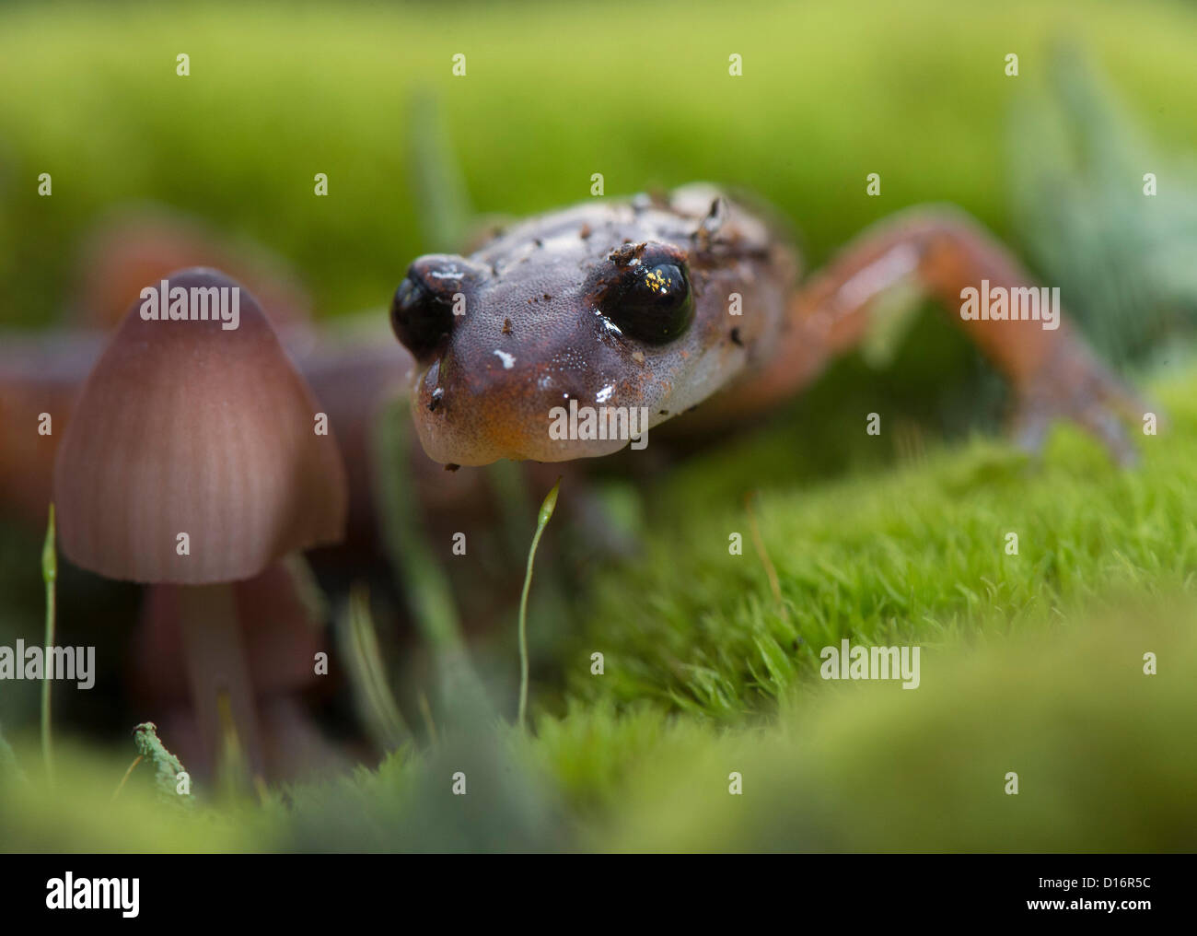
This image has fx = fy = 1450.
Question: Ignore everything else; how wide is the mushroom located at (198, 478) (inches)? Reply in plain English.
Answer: 0.4 in wide.

